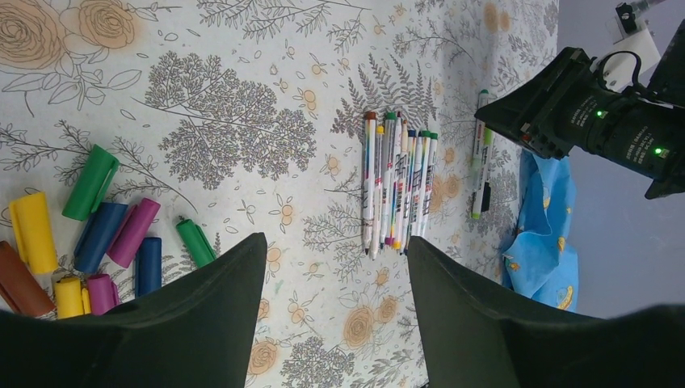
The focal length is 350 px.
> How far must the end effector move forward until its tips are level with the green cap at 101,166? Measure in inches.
2.1 inches or so.
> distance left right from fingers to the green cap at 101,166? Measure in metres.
My estimate is 0.132 metres to the left.
